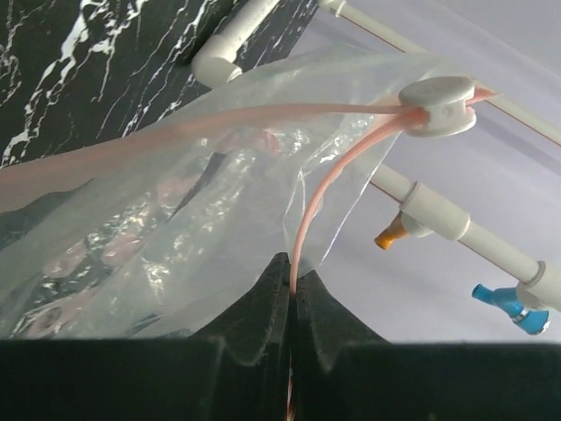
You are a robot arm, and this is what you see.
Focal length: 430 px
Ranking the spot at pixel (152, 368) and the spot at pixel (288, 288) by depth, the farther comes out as the spot at pixel (288, 288).
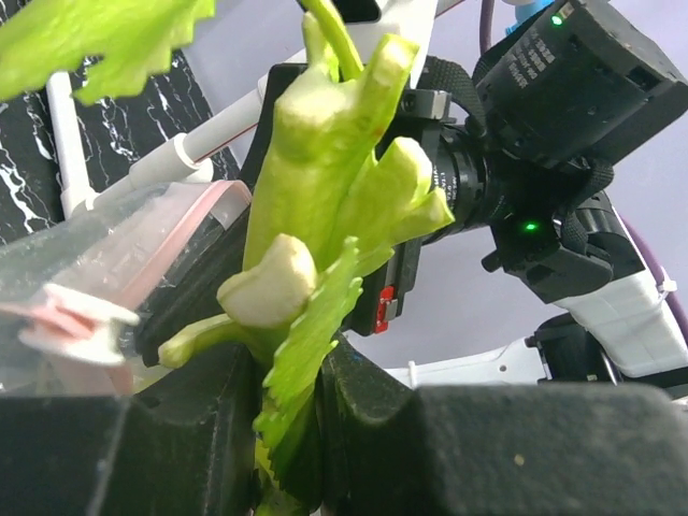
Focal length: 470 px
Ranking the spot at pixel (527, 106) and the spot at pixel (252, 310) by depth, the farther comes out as the spot at pixel (527, 106).
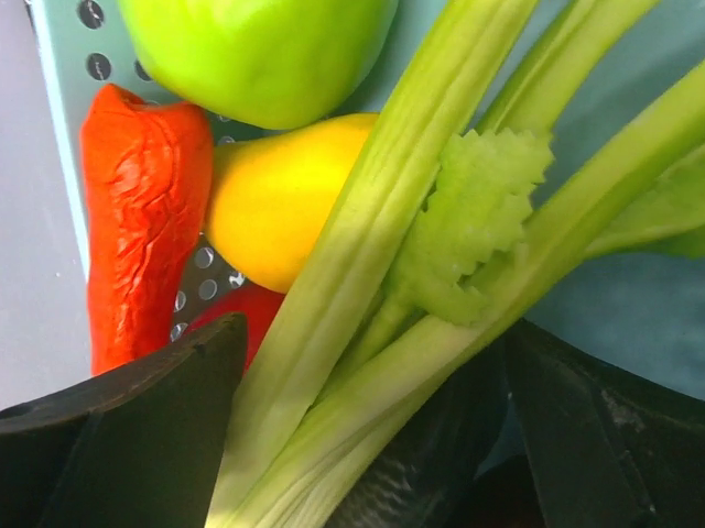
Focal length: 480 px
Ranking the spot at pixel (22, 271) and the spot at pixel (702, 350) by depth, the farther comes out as the spot at pixel (22, 271).
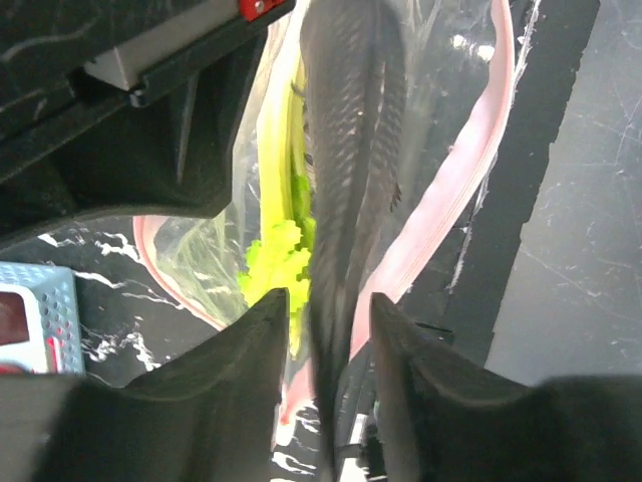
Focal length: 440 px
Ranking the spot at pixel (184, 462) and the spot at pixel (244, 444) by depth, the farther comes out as the spot at pixel (244, 444).
